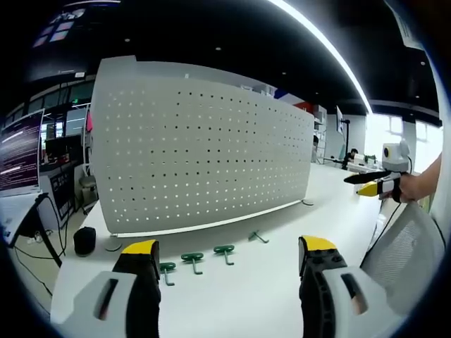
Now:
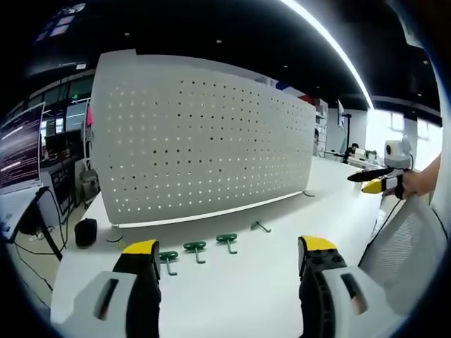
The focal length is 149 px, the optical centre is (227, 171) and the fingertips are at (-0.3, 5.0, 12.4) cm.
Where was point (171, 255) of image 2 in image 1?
[169, 266]
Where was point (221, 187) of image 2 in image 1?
[219, 198]
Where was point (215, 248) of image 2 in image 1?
[212, 260]
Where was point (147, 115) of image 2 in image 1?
[145, 127]
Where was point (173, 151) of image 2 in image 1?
[171, 163]
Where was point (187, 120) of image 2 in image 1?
[184, 132]
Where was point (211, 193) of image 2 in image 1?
[208, 204]
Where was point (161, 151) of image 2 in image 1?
[158, 162]
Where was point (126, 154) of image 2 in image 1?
[124, 165]
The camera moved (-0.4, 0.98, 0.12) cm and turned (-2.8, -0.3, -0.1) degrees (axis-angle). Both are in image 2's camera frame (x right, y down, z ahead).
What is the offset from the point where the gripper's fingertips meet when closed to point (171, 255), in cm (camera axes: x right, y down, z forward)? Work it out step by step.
Same point in image 1: (169, 266)
Lens distortion: too large to triangulate
Estimated depth ≈ 22.3 cm
Right of the camera ≈ -10.0 cm
Down from the camera ≈ 15.1 cm
From the fingertips = (right, down, depth) - fingertips = (-10.0, 15.1, 22.3) - (-0.3, 5.0, 12.4) = (-9.7, 10.1, 9.9) cm
If I closed now, would that point be between the fingertips? no
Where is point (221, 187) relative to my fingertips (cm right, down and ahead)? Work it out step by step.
Same point in image 1: (219, 198)
Lens distortion: small
Without the rotation = (219, 198) rotated by (2.8, 0.3, 0.1) degrees = (220, 191)
Shift in y = 191 - 187 = 4 px, too small to triangulate
Estimated depth ≈ 38.5 cm
Right of the camera = (x - centre x) × depth / focal length = (221 - 227) × 38.5 / 149 = -1.6 cm
Down from the camera = (y - centre y) × depth / focal length = (187 - 171) × 38.5 / 149 = 4.1 cm
From the fingertips = (right, down, depth) - fingertips = (-1.6, 4.1, 38.5) - (-0.3, 5.0, 12.4) = (-1.3, -0.9, 26.1) cm
If I closed now, would that point be between the fingertips? no
